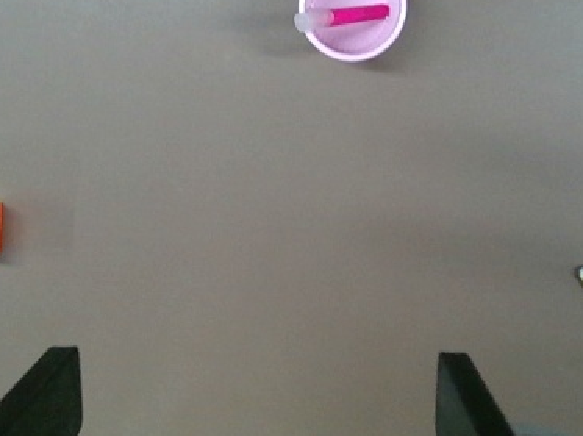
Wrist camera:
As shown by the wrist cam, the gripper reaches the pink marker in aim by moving up.
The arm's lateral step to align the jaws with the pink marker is 1.0 inches to the right.
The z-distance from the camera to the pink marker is 19.9 inches.
